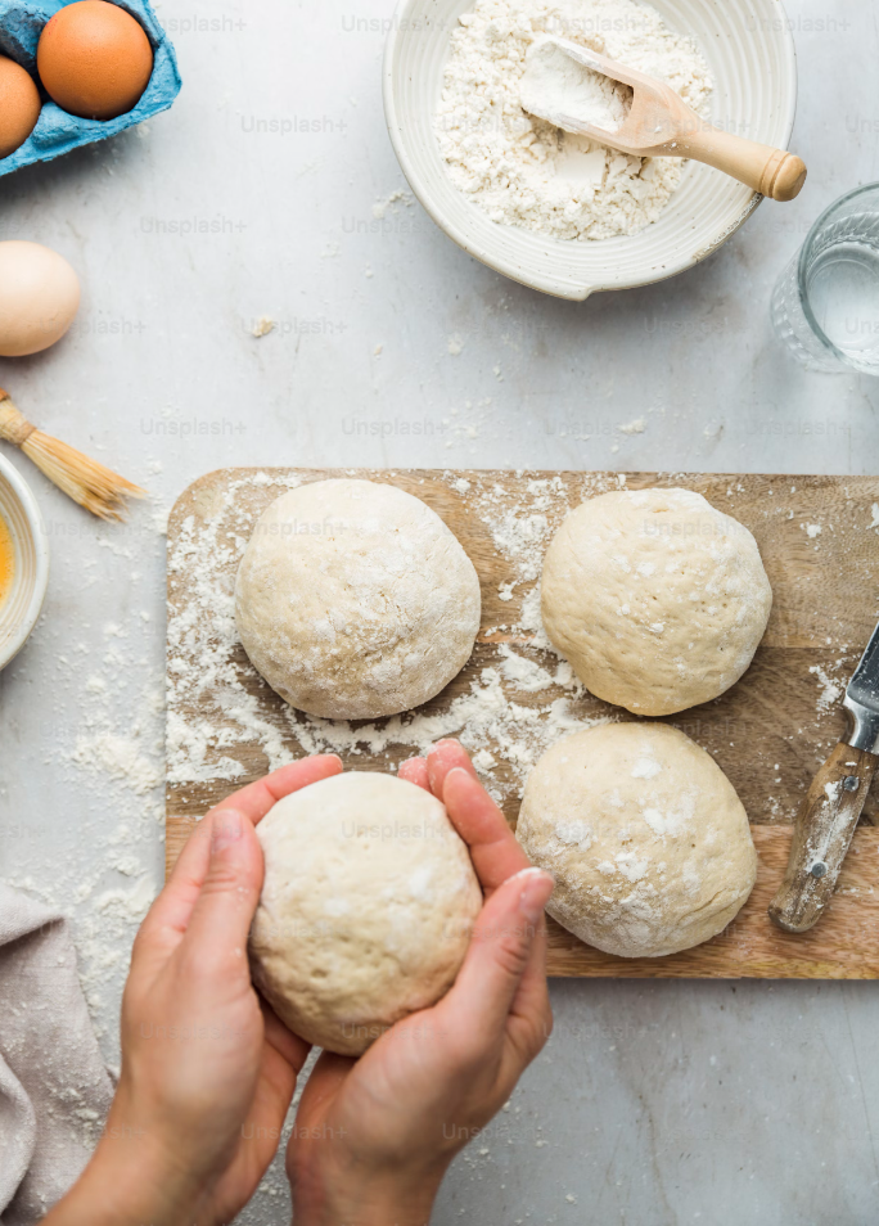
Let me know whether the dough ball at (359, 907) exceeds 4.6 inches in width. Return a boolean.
False
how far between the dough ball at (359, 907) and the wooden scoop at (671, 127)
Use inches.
Approximately 14.1 inches
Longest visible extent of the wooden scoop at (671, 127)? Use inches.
Approximately 5.2 inches
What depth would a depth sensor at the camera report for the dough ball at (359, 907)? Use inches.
Approximately 17.4 inches
